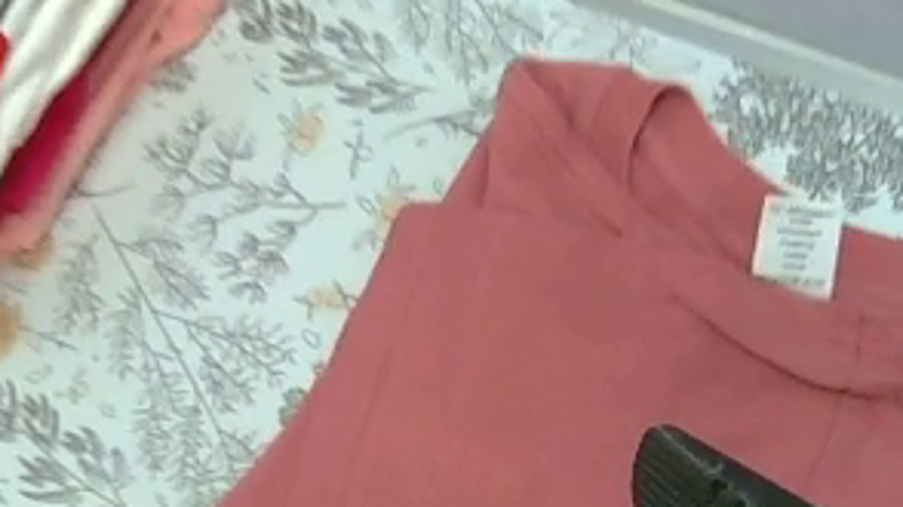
Input: Teleop here, how wide is the white care label so I can set the jaws?
Output: Around 2.6 centimetres
Input: please estimate depth for the white care label
Output: Around 41.0 centimetres
